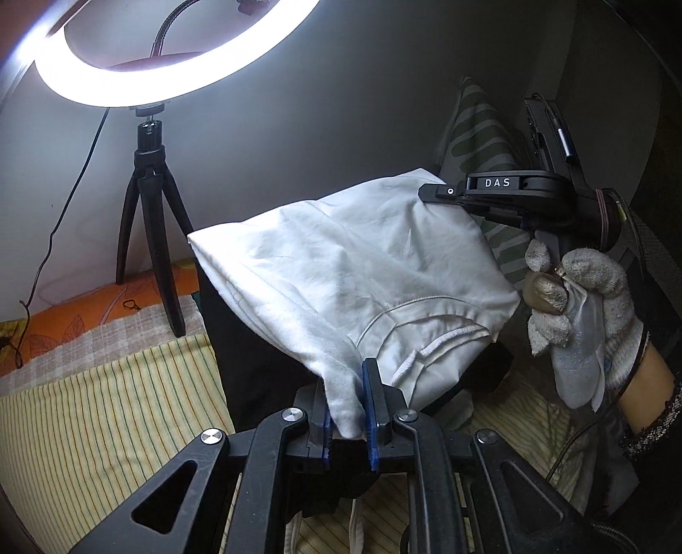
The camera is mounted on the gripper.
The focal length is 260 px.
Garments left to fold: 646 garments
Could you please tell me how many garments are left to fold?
There are 646 garments left to fold.
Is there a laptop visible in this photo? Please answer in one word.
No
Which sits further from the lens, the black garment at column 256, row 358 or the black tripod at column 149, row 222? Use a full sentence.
Looking at the black tripod at column 149, row 222 and the black garment at column 256, row 358, the one further back is the black tripod.
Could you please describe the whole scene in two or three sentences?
A white garment is held up by a gripper in the foreground and by another black gripper marked "DAS" that a gloved hand is holding. Dark fabric hangs behind the white garment, above a striped yellowish cloth. A lit ring light and a small black tripod stand in front of a plain wall.
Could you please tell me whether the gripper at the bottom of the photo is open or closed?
Closed on some fabric
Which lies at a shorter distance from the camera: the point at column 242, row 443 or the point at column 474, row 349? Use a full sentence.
Of the point at column 242, row 443 and the point at column 474, row 349, nearest the camera position is the point at column 242, row 443.
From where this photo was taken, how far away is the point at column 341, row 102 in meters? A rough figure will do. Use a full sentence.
The image puts the point at column 341, row 102 at a depth of 0.30m.
